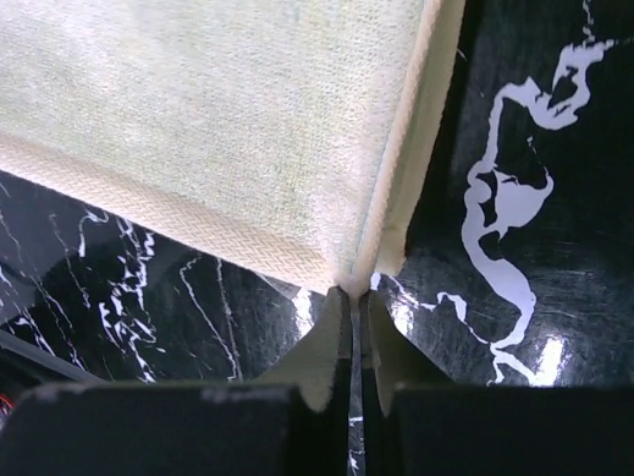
am i left of the pale towel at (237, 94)
No

how far forward along the gripper's axis is the pale towel relative to the finger tips
4.8 cm

